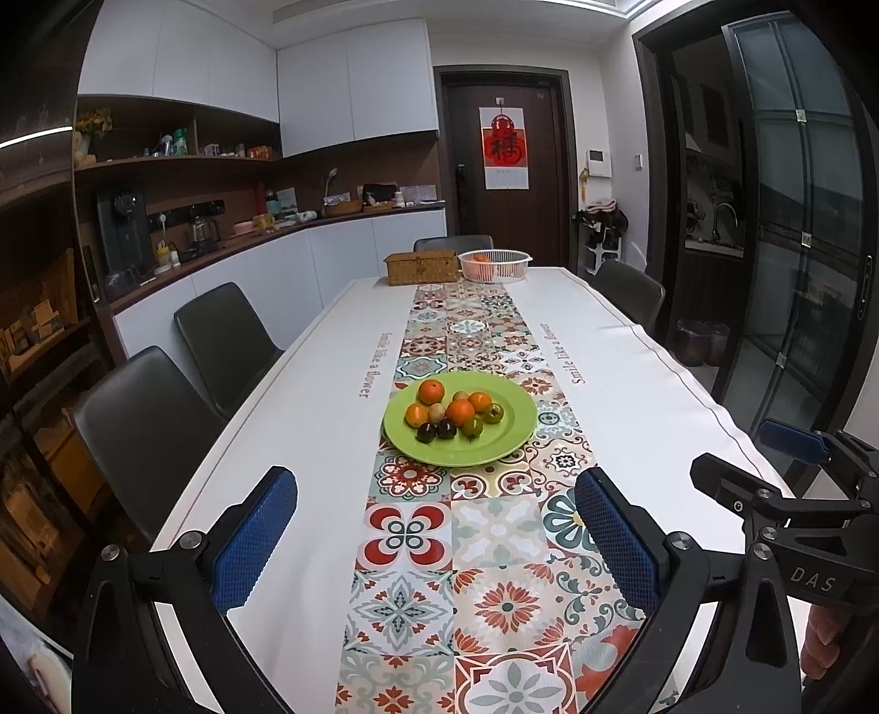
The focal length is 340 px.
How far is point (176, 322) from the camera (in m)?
0.84
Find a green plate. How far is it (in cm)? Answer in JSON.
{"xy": [501, 437], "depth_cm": 44.1}
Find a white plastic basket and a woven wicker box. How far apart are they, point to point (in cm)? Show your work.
White plastic basket: at (505, 266), depth ≈ 106.9 cm
Woven wicker box: at (432, 266), depth ≈ 114.2 cm
Gap across the image ≈ 24.4 cm
Depth gap = 114.2 - 106.9 = 7.3 cm
Straight-line distance = √(gap across the image² + depth gap²) = √(24.4² + 7.3²) = 25.5 cm
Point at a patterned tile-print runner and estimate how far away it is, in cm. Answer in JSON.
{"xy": [487, 601], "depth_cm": 25.6}
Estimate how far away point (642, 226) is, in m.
1.68
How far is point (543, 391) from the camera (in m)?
0.54
